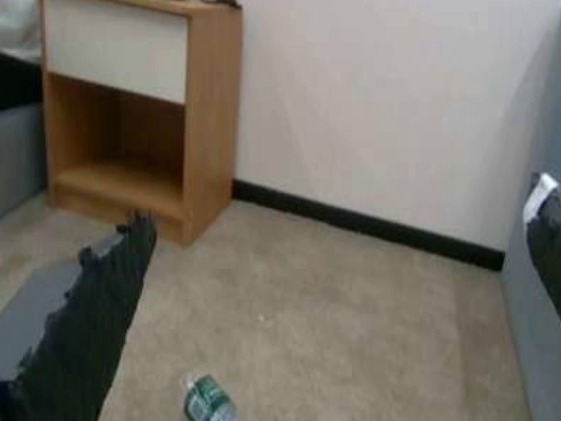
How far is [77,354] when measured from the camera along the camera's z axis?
0.292 ft

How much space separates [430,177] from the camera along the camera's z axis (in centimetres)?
129.4

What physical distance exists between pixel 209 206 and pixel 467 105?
0.733 meters

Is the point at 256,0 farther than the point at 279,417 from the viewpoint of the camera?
Yes

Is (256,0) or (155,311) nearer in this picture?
(155,311)

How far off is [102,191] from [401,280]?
0.794m

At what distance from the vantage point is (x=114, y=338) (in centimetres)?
10.3

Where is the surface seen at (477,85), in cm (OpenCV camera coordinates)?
(52.6, -25.0, 121.0)

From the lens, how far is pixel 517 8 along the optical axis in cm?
114.5

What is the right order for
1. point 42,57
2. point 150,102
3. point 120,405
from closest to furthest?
point 120,405 → point 42,57 → point 150,102

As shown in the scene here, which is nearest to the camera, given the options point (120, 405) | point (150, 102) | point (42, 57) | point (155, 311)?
point (120, 405)

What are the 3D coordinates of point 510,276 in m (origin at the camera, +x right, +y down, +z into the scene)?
(0.570, 0.123, 1.106)

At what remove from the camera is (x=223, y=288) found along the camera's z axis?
3.474 feet

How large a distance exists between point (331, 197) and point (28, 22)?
862 millimetres

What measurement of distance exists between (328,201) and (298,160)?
0.425ft

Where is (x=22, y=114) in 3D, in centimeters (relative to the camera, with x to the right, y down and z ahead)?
(-64.8, -18.1, 120.2)

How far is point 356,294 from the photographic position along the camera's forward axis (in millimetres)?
1107

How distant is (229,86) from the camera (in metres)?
1.315

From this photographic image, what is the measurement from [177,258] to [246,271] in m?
0.169

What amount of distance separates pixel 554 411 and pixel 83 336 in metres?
0.788

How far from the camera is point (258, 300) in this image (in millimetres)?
1043

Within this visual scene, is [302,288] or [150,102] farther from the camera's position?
[150,102]

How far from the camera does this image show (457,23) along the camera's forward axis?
119.4cm
